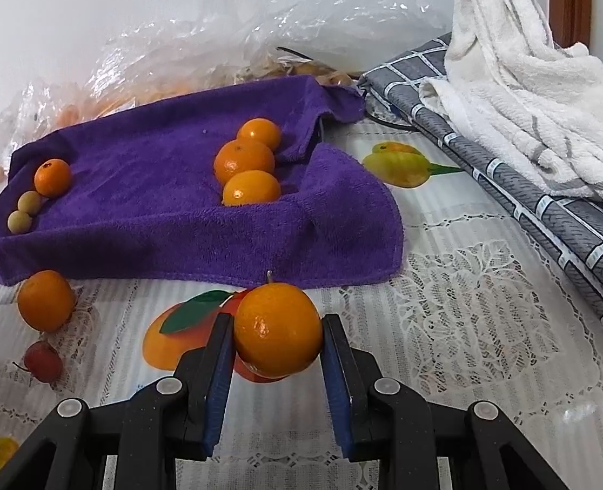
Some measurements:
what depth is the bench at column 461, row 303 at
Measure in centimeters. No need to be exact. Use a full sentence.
From where the picture was taken, the bench at column 461, row 303 is about 15 centimeters away.
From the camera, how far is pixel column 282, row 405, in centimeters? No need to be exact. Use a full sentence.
Relative to the camera, pixel column 282, row 405 sits at a depth of 13 centimeters.
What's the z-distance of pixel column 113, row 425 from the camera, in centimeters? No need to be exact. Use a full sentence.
Looking through the camera, pixel column 113, row 425 is about 6 centimeters away.
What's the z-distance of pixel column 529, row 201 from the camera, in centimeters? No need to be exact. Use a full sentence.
The range from the camera to pixel column 529, row 201 is 16 centimeters.
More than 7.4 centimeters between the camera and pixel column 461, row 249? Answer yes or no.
Yes
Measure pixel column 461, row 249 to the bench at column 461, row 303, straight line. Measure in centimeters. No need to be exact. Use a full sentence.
The estimated distance from the bench at column 461, row 303 to pixel column 461, row 249 is 4 centimeters.
